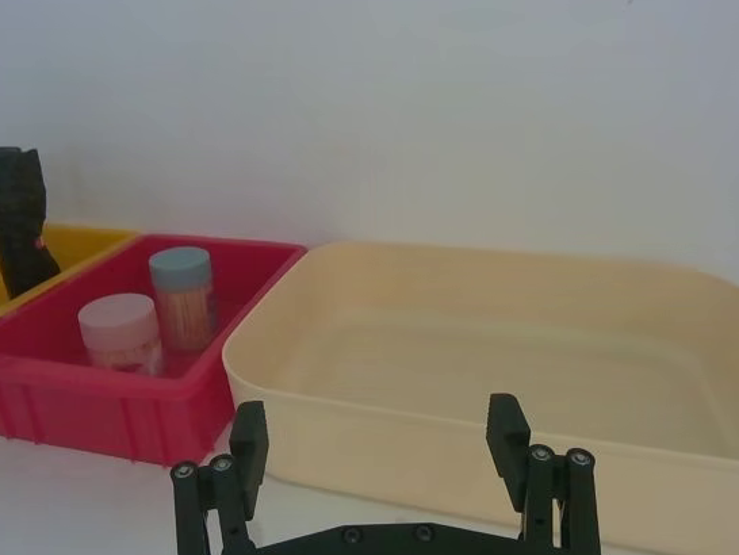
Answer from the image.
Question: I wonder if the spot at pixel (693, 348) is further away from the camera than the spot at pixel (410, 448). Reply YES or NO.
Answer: YES

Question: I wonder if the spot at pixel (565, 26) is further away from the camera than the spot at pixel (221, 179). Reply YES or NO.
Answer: NO

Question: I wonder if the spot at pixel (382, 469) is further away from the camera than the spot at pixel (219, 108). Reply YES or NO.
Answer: NO

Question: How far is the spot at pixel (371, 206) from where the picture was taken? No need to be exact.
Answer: ~51cm

